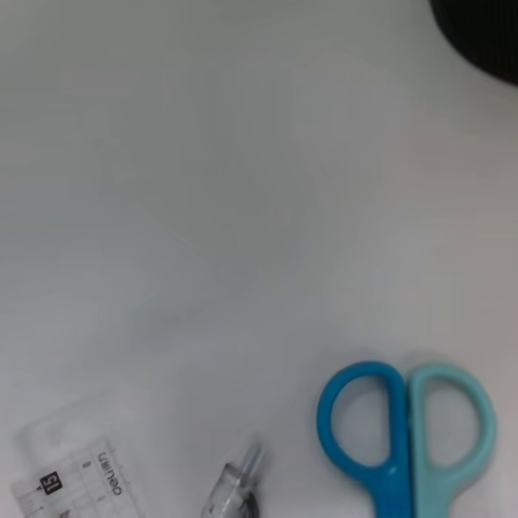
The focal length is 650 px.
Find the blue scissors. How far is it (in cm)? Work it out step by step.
Location: (408, 486)
Edges: (319, 439), (494, 439)
Span in the image = 494 − 319 = 175 px
Real span ≈ 5.3 cm
Distance = focal length × real span ÷ span in the image = 650 × 5.3 ÷ 175 = 19.7 cm
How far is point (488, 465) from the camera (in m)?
0.201
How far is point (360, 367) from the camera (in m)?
0.202
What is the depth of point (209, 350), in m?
0.209
